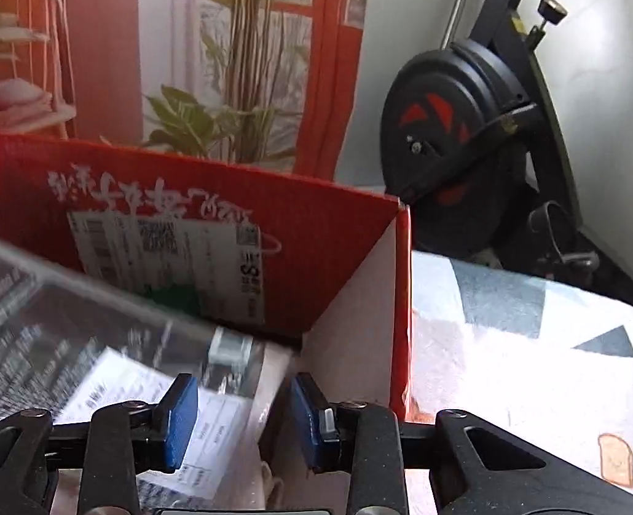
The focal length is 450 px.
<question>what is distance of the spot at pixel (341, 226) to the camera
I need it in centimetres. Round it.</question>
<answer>25 cm</answer>
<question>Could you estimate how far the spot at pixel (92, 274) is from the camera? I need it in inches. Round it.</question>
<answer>12 in</answer>
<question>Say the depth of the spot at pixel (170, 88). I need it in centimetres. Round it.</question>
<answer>69 cm</answer>
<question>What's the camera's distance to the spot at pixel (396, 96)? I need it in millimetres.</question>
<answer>1112 mm</answer>
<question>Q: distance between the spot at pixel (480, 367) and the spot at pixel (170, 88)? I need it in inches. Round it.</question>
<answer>25 in</answer>
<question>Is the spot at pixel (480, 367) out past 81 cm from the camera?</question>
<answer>Nope</answer>
